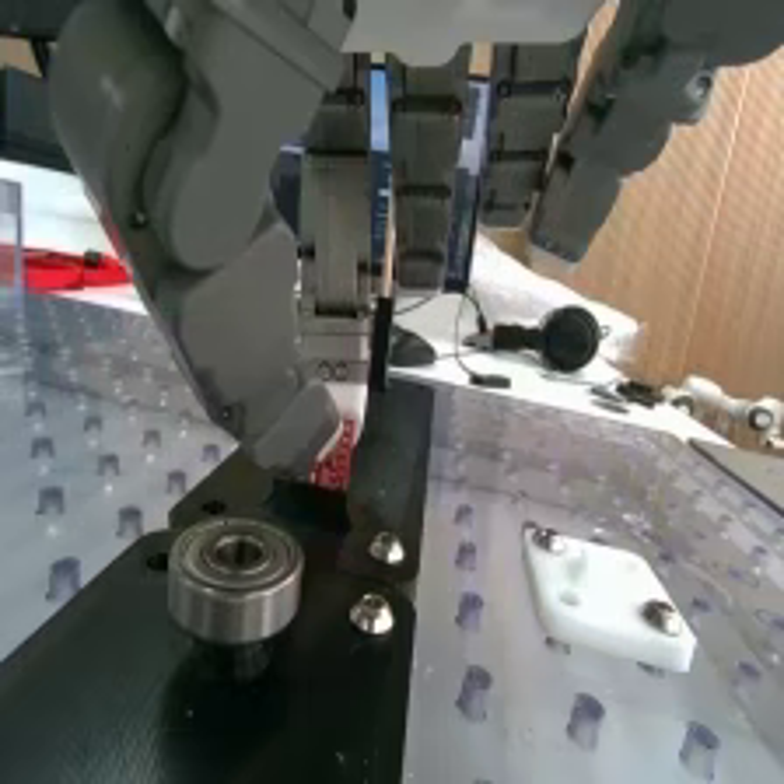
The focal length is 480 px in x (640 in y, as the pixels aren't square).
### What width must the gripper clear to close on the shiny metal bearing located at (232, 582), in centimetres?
2.1

